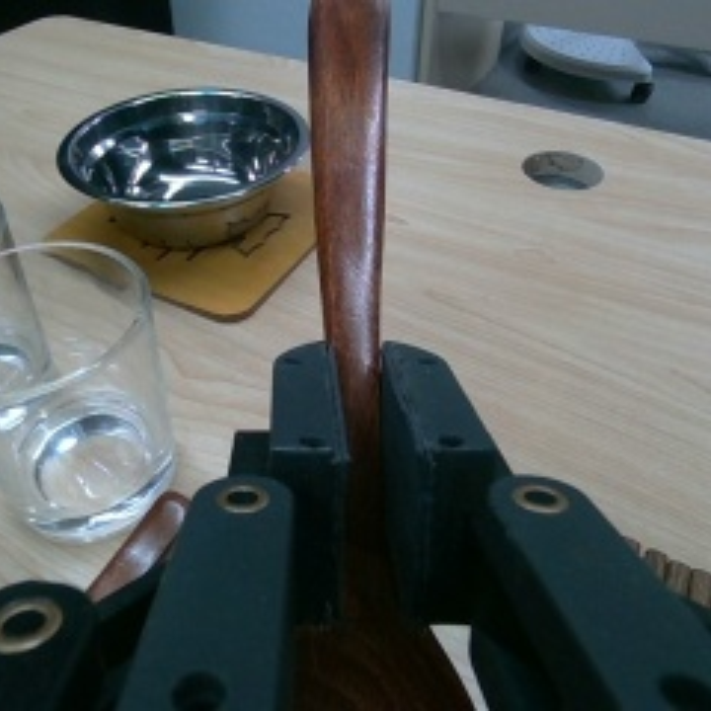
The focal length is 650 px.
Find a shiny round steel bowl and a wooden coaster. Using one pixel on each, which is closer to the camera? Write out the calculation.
Shiny round steel bowl: pixel (182, 155), depth ≈ 38.8 cm
Wooden coaster: pixel (217, 279), depth ≈ 33.3 cm
Depths: 33.3 < 38.8
Closer to the camera: wooden coaster
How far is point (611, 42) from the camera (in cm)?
180.3
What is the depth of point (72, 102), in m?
0.508
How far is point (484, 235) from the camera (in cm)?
36.1
